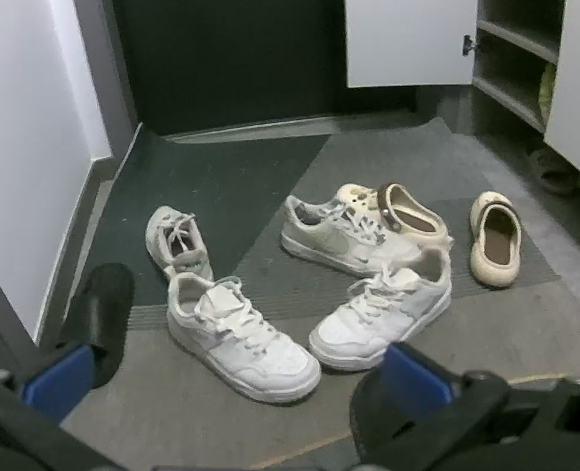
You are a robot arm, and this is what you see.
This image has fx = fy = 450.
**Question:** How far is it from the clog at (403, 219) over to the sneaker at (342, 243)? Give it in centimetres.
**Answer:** I'd say 15.7 centimetres.

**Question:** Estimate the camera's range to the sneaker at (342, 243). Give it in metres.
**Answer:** I'd say 0.814 metres.

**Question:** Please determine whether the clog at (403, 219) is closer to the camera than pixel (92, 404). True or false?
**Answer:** False.

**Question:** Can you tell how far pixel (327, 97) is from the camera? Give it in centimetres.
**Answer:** 135.7 centimetres, roughly.

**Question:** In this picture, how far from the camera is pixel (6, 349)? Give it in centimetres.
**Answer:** It's roughly 53.8 centimetres from the lens.

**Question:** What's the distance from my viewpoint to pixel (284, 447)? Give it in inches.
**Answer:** Roughly 22.5 inches from the viewpoint.

